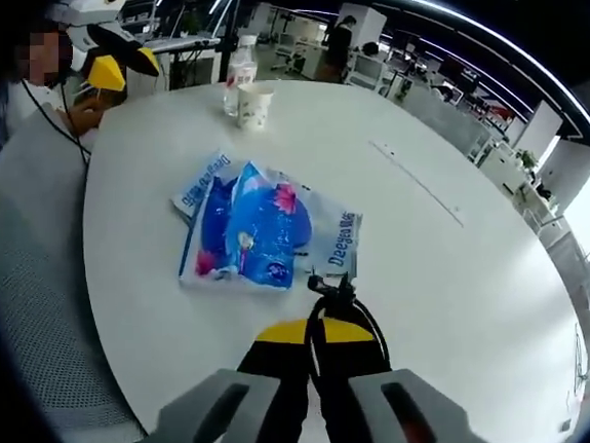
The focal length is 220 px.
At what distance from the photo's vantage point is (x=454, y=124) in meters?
0.80

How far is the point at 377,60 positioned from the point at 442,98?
38.34 inches

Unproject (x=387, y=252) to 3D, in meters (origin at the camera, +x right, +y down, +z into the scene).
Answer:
(0.118, 0.040, 0.259)

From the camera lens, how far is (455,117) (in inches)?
30.83

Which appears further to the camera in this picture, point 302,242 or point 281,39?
point 281,39

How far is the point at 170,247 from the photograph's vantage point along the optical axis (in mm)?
199

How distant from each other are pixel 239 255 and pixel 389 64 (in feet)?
12.85

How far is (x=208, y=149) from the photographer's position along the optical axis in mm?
317

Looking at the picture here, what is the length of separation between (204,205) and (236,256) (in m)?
0.09

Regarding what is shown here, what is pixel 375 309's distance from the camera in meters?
0.20

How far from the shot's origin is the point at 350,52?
8.805 feet

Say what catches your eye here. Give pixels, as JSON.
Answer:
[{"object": "cable", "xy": [339, 291]}]

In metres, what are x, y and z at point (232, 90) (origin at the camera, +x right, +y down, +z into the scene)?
(-0.129, -0.259, 0.365)

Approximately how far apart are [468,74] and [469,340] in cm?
357.5

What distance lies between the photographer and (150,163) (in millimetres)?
269

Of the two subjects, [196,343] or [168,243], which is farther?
[168,243]

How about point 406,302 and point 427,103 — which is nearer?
point 406,302

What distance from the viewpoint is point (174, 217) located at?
0.22 m
